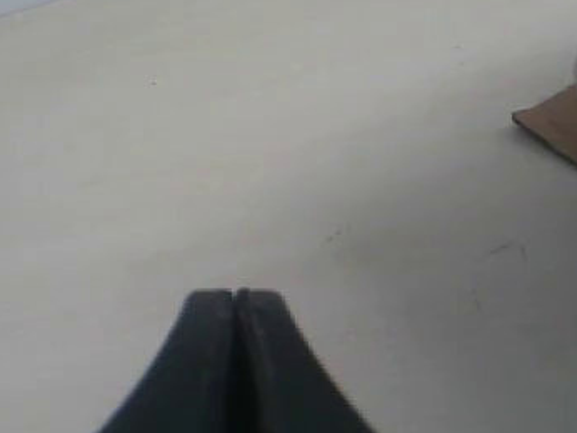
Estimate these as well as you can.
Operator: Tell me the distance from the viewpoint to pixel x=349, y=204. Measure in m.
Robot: 0.385 m
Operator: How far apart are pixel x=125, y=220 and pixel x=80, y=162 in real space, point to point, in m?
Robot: 0.071 m
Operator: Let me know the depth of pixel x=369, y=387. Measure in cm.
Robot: 31.1 cm
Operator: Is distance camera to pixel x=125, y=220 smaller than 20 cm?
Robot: No
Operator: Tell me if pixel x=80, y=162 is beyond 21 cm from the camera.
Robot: Yes
